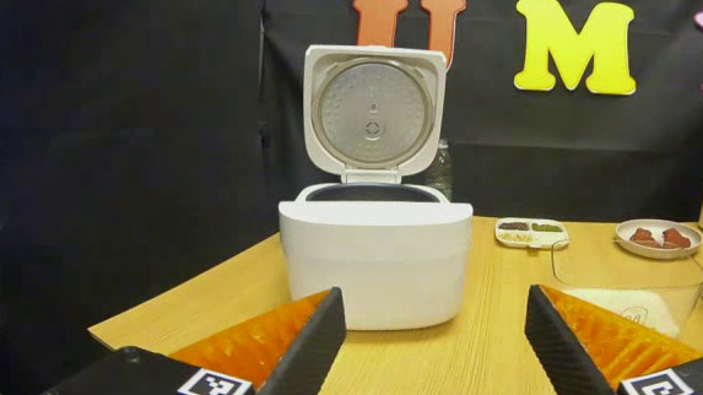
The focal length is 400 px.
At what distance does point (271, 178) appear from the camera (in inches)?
46.57

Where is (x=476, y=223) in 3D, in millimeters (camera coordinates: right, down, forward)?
(283, 75, 873)

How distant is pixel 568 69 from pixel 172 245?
1169 millimetres

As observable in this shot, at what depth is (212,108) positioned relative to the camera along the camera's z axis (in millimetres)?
995

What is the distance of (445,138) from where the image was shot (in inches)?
39.37

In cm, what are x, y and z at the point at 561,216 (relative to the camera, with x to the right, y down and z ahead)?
(54.6, 7.7, 93.6)

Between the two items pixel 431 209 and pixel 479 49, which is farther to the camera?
pixel 479 49

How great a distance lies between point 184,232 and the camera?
3.287 ft

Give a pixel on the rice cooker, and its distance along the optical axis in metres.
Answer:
(377, 263), 0.423 metres

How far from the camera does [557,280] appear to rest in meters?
0.566

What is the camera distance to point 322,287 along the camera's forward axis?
0.439 metres

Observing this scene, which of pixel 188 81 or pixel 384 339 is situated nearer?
pixel 384 339

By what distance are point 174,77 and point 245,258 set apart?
0.540m

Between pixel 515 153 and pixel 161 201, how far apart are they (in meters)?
0.930

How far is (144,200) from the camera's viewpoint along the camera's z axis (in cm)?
89.2

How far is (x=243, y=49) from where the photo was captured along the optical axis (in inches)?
39.99

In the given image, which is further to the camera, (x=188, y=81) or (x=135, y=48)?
(x=188, y=81)

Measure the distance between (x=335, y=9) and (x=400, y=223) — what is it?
86.9 cm
